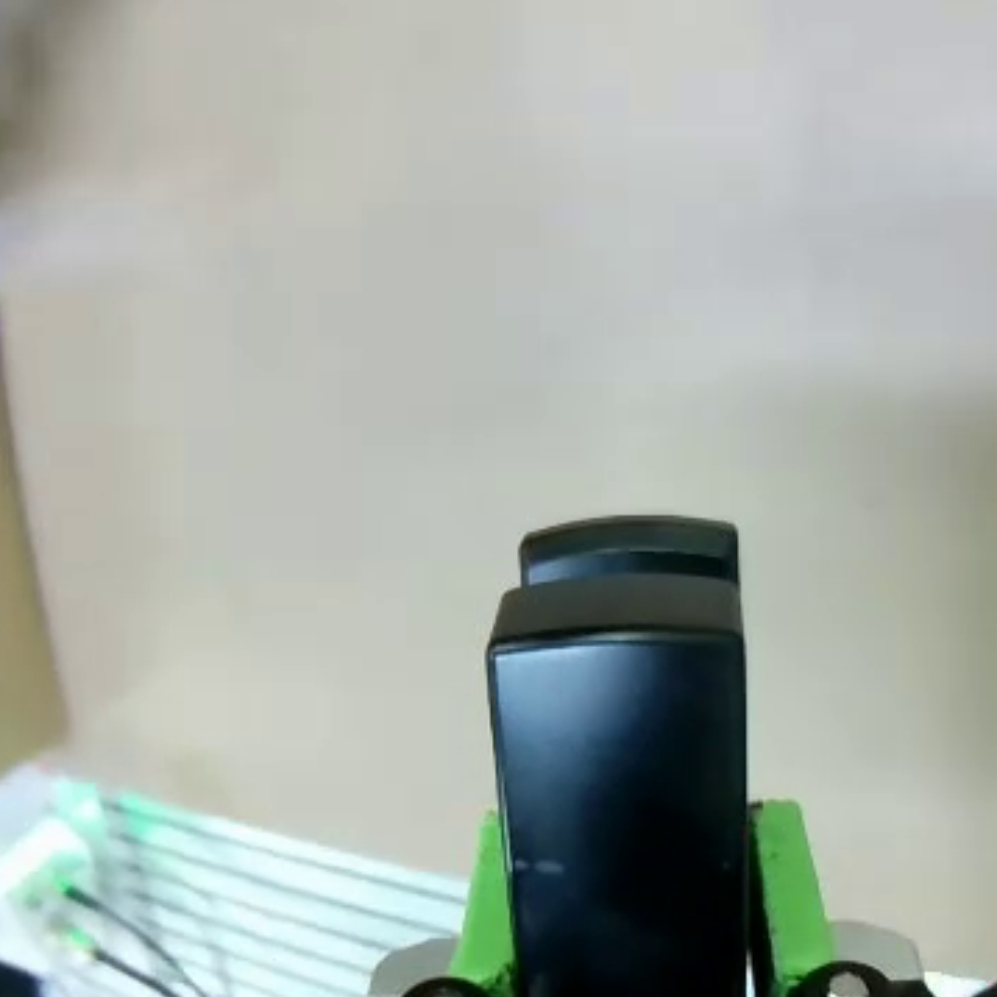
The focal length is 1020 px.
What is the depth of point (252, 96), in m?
0.327
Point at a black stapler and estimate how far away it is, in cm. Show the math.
Pixel: (619, 744)
Edges: (507, 884), (743, 870)
Apparent size = sqrt((743 - 507)^2 + (884 - 870)^2) = 236 px
True size: about 2.7 cm
Distance = focal length * true size / apparent size = 1020 * 2.7 / 236 = 11.7 cm
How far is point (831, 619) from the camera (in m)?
0.319
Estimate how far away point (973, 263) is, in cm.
26.2
